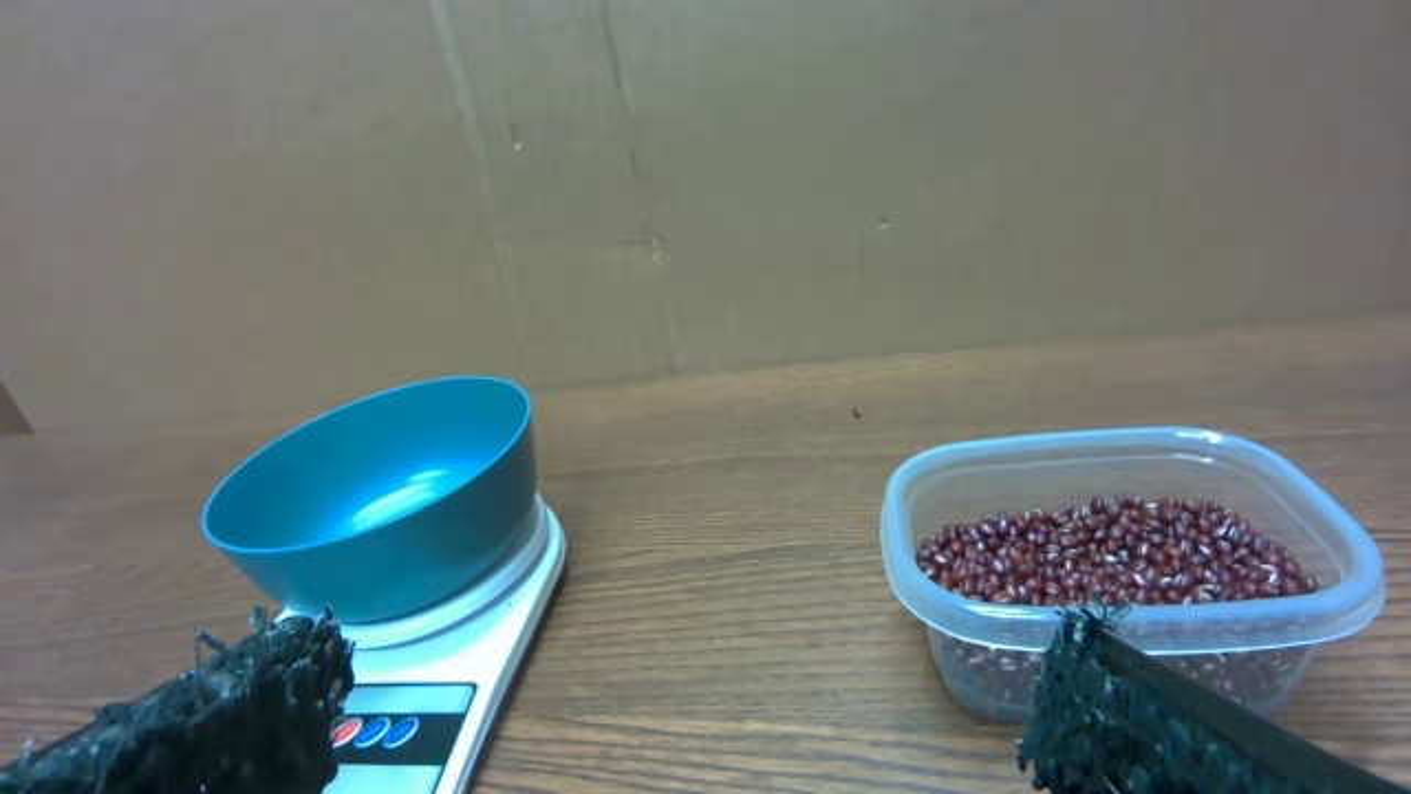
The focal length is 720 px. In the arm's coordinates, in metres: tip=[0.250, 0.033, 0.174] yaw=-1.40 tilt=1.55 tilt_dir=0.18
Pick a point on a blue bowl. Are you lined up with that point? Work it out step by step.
Blue bowl: at (437, 440)
Spot straight below the gripper: below the image
Offset right in the image ≈ -0.191 m
Offset up in the image ≈ 0.321 m
Image right, in the arm's axes = (cos(yaw), sin(yaw)) = (cos(-1.40), sin(-1.40)) = (0.170, -0.985)
Image up, in the arm's axes = (-sin(yaw), cos(yaw)) = (0.985, 0.170)
Move = offset right × image right + offset up × image up = -0.191 × (0.170, -0.985) + 0.321 × (0.985, 0.170) = (0.284, 0.243) m
Target = tip + move = (0.250, 0.033) + (0.284, 0.243) = (0.534, 0.276) m
Distance to move = √(0.284² + 0.243²) = 0.374 m
Lined up (within 0.02 m)? 0.374 ≥ 0.02, so no
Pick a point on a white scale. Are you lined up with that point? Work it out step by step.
White scale: at (437, 660)
Spot straight below the gripper: below the image
Offset right in the image ≈ -0.157 m
Offset up in the image ≈ 0.179 m
Image right, in the arm's axes = (cos(yaw), sin(yaw)) = (cos(-1.40), sin(-1.40)) = (0.170, -0.985)
Image up, in the arm's axes = (-sin(yaw), cos(yaw)) = (0.985, 0.170)
Move = offset right × image right + offset up × image up = -0.157 × (0.170, -0.985) + 0.179 × (0.985, 0.170) = (0.150, 0.185) m
Target = tip + move = (0.250, 0.033) + (0.150, 0.185) = (0.400, 0.218) m
Distance to move = √(0.150² + 0.185²) = 0.238 m
Lined up (within 0.02 m)? 0.238 ≥ 0.02, so no
